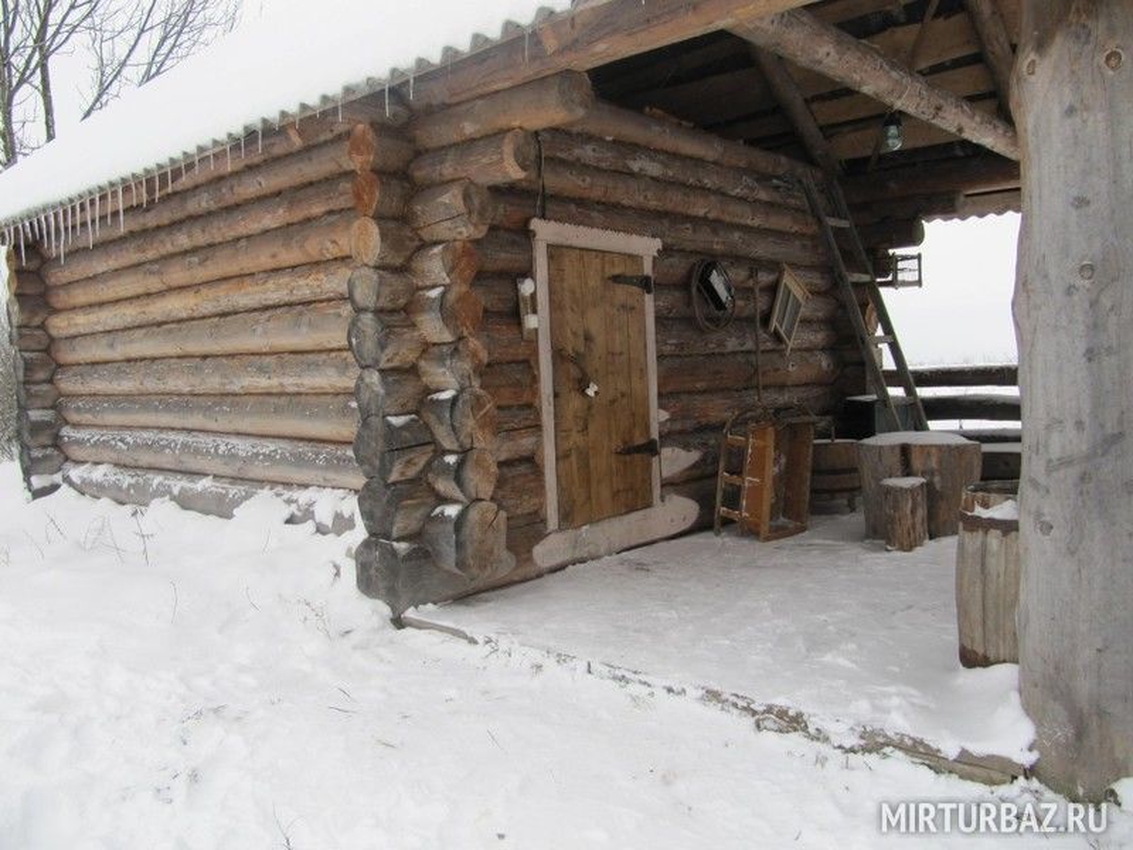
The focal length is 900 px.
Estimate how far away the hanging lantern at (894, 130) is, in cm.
688.3
